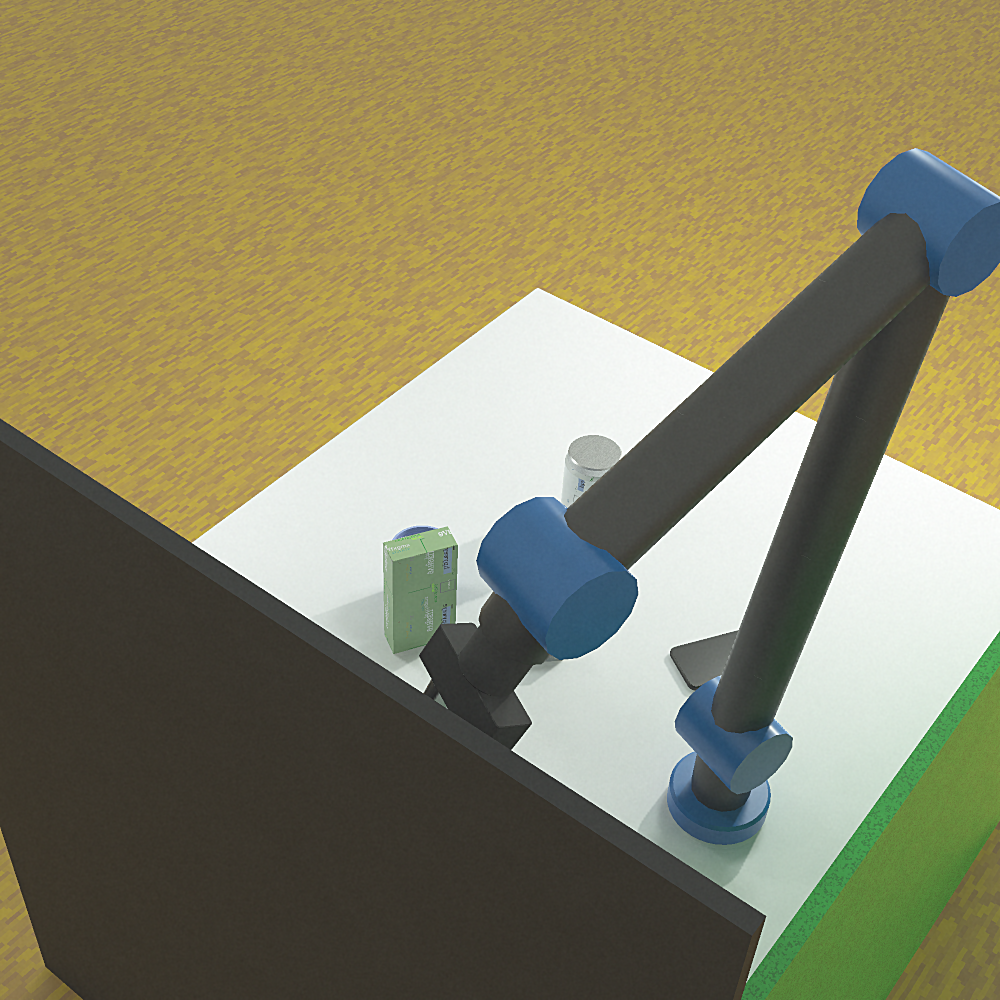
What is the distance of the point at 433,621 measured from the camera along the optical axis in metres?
1.967

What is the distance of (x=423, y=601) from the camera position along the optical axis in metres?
1.933

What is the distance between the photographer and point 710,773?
174.3cm

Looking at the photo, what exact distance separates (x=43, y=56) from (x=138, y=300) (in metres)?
1.295

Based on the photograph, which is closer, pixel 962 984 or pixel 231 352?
pixel 962 984

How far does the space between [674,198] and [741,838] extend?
2.561 m

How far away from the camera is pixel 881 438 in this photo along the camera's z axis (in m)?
1.436

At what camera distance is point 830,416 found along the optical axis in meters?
1.441

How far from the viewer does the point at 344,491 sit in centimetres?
220.5

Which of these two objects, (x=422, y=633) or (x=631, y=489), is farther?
(x=422, y=633)

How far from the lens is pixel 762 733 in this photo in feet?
5.509

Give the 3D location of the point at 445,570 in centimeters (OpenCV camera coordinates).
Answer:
(-6.9, 9.0, 191.0)

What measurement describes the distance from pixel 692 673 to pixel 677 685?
0.026 meters

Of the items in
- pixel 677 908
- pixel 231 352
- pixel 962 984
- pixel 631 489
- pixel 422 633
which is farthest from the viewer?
pixel 231 352

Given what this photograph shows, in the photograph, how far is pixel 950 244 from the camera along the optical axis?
1.268m

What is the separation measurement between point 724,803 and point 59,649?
30.64 inches

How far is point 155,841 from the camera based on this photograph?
171.0 cm

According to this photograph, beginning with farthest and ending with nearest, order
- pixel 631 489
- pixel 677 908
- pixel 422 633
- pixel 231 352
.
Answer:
1. pixel 231 352
2. pixel 422 633
3. pixel 631 489
4. pixel 677 908

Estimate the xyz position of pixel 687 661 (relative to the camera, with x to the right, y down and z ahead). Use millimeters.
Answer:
(248, 213, 1982)

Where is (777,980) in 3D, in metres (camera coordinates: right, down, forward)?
(0.233, 0.403, 1.259)

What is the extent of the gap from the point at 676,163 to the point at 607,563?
10.343ft

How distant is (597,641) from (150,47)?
148.80 inches
